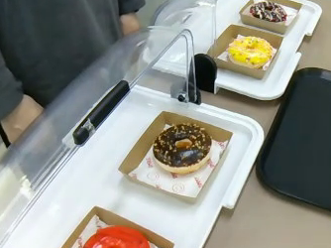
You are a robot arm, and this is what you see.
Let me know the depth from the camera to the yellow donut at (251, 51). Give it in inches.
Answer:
Roughly 29 inches.
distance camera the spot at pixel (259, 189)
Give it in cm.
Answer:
It's about 52 centimetres away.
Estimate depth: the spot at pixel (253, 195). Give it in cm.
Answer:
52 centimetres.
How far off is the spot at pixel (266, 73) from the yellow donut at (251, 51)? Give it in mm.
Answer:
About 61 millimetres apart.
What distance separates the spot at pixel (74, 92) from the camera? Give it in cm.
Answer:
The depth is 43 centimetres.
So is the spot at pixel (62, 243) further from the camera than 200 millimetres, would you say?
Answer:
yes
